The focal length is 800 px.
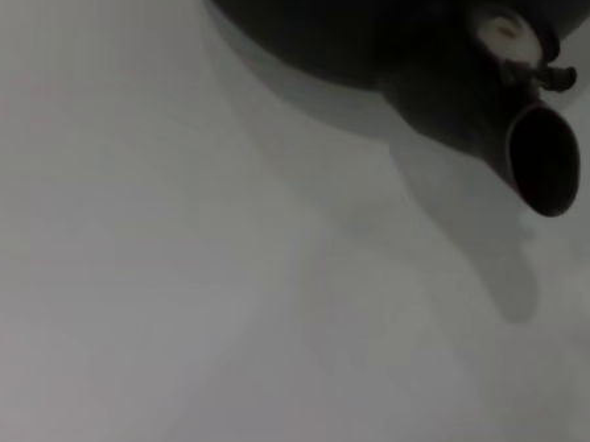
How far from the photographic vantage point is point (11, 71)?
0.24 meters

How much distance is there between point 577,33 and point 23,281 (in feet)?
0.64

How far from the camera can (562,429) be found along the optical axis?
23.4 centimetres

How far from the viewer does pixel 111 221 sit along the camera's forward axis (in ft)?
0.76

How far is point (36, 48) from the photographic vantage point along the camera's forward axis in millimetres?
244

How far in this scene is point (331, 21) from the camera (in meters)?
0.20

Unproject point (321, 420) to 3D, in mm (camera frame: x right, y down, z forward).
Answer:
(7, 56, 225)

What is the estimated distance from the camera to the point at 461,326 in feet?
0.78

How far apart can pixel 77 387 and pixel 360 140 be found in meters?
0.11

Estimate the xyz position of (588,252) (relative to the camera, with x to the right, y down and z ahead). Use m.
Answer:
(0.091, 0.010, 0.251)

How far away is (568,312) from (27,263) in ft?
0.53

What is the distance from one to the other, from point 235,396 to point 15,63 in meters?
0.12

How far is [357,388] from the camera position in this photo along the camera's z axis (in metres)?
0.23

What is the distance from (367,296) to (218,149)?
0.06m

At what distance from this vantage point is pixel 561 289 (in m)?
0.25

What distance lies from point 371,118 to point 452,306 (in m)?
0.06

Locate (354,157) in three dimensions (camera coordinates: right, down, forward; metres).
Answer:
(0.019, -0.020, 0.249)

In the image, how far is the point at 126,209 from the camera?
0.23 metres
